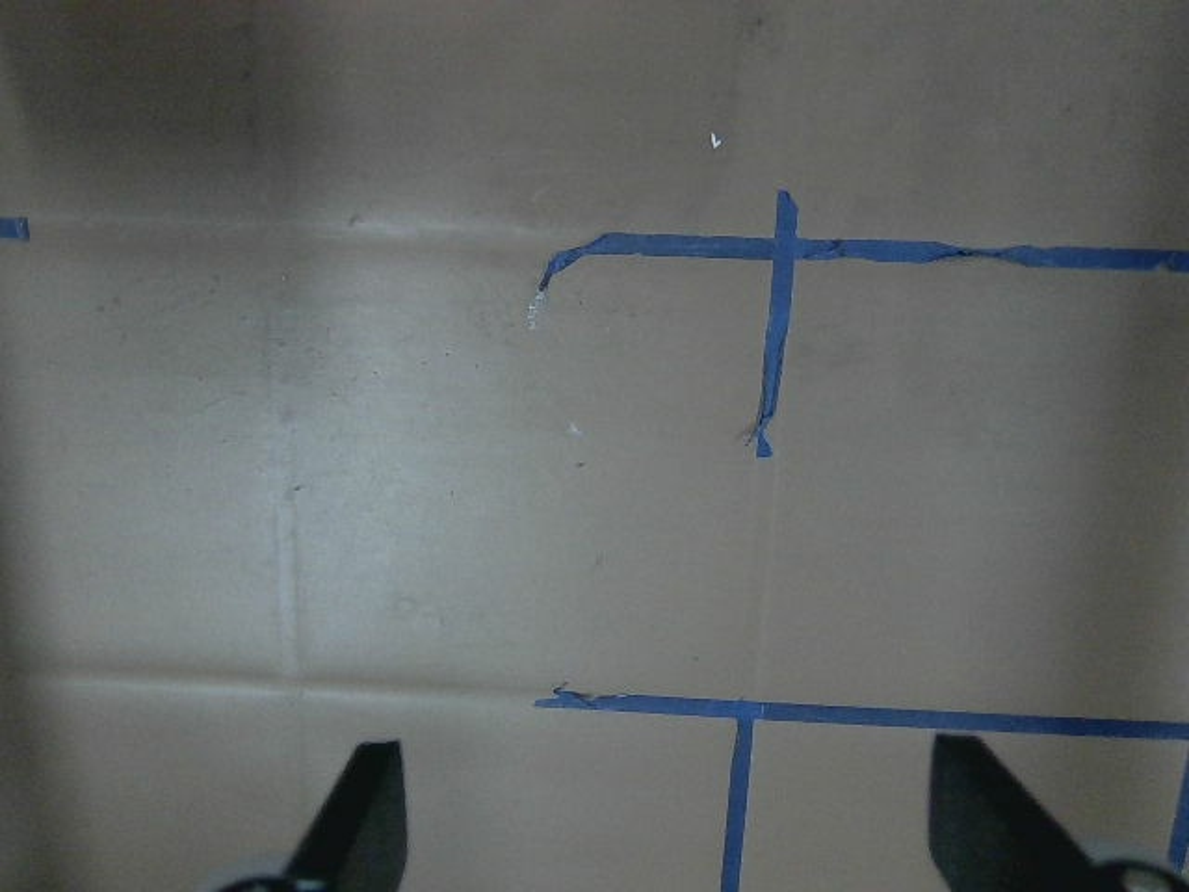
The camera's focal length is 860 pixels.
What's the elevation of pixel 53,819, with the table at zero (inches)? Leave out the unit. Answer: 0.0
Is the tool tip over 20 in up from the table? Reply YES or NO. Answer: NO
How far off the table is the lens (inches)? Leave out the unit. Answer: 16.7
